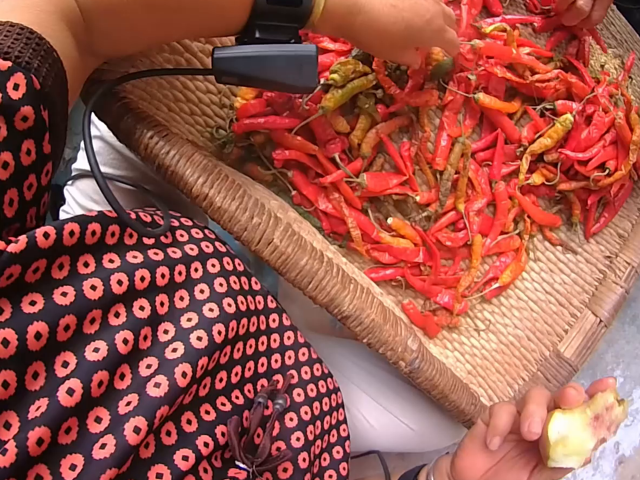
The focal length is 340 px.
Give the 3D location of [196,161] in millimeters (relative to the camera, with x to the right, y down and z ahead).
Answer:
(-87, -54, 219)

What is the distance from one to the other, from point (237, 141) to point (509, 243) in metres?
0.317

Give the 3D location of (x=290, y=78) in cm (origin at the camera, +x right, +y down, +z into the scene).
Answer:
(-1.9, -10.3, 19.7)

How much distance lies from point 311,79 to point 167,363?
0.185m

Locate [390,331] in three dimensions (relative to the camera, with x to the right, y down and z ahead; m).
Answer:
(0.056, 0.072, 0.254)

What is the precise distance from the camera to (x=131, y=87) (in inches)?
9.03

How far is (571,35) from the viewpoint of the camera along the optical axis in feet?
0.936

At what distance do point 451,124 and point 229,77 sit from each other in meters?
0.229

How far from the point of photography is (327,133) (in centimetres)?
29.3

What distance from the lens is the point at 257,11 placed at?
0.167 meters

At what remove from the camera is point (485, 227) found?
0.343 metres

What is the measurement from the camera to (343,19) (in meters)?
0.188

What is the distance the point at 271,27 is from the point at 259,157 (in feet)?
0.477

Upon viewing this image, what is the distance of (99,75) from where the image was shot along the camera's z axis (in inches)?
7.27

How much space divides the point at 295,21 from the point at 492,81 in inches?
9.02

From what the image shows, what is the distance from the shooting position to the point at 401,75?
1.003 feet

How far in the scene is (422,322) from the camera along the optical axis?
1.155ft
